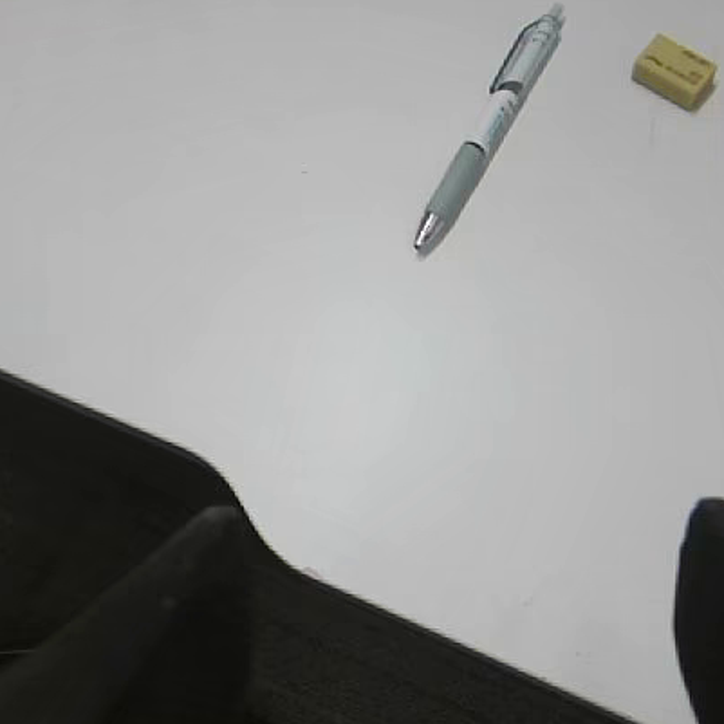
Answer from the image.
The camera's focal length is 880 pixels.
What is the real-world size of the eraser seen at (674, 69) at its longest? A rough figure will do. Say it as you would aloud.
Four centimetres

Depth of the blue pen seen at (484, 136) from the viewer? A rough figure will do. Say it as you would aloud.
Thirty-eight centimetres

